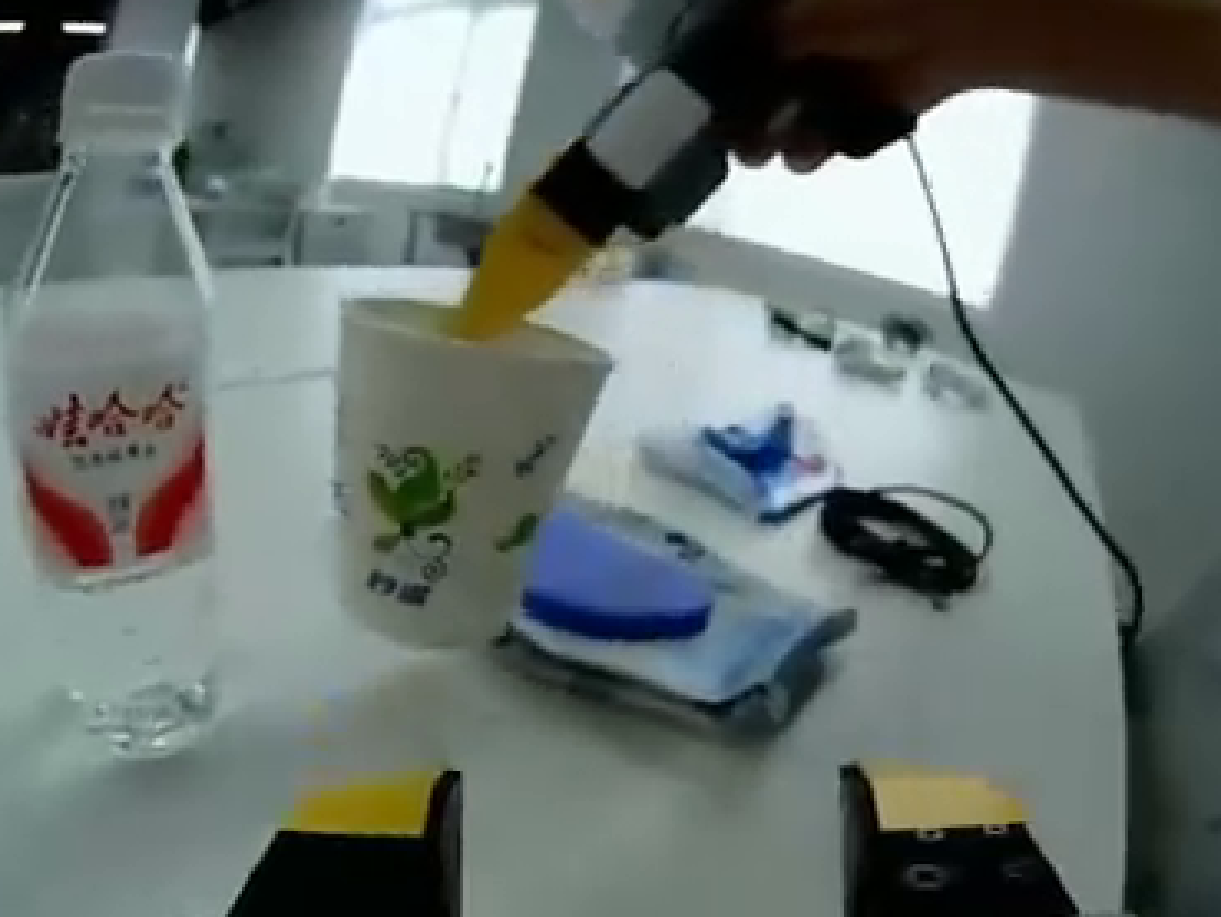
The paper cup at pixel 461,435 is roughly 6 cm across.
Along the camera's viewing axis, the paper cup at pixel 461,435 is 16 cm out.
